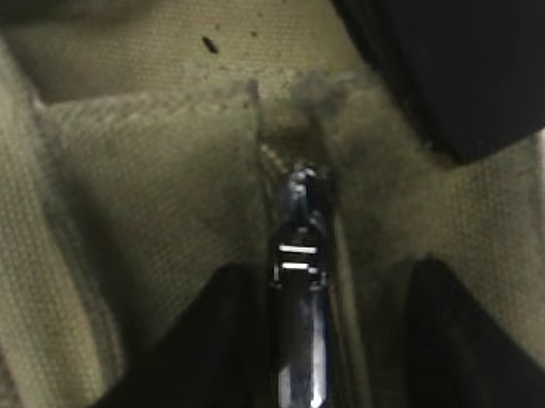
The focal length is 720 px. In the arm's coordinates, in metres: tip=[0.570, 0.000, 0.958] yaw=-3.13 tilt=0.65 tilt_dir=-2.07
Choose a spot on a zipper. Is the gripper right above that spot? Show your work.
Zipper: pixel (302, 342)
Spot straight below the gripper: (335, 326)
Offset right in the picture ~ -0.008 m
Offset up in the picture ~ -0.002 m
Picture right, in the arm's axes = (cos(yaw), sin(yaw)) = (cos(-3.13), sin(-3.13)) = (-1.000, -0.012)
Picture up, in the arm's axes = (-sin(yaw), cos(yaw)) = (0.012, -1.000)
Move = offset right * picture right + offset up * picture up = -0.008 * (-1.000, -0.012) + (-0.002) * (0.012, -1.000) = (0.008, 0.002) m
New position = tip + move = (0.570, 0.000) + (0.008, 0.002) = (0.578, 0.002) m
Distance to move = sqrt(0.008**2 + 0.002**2) = 0.008 m
Lined up (within 0.02 m)? 0.008 < 0.02, so yes
